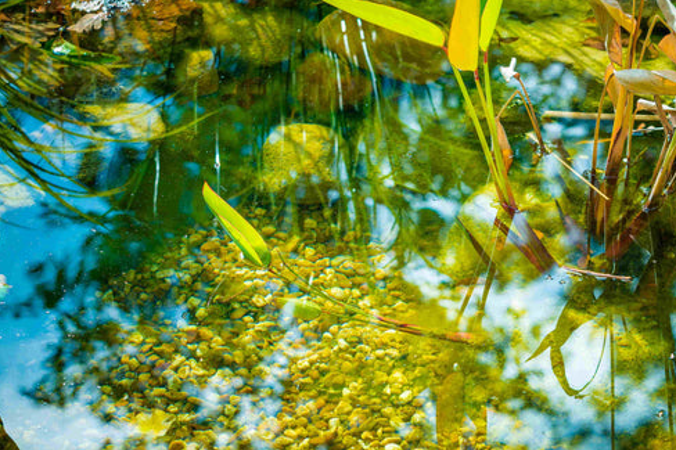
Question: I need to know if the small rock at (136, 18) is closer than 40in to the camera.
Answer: No.

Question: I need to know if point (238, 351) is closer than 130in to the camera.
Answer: Yes.

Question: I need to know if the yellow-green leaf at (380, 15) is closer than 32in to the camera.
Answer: No.

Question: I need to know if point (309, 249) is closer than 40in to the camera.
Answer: No.

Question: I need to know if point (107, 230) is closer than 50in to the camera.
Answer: No.

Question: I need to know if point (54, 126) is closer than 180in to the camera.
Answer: Yes.

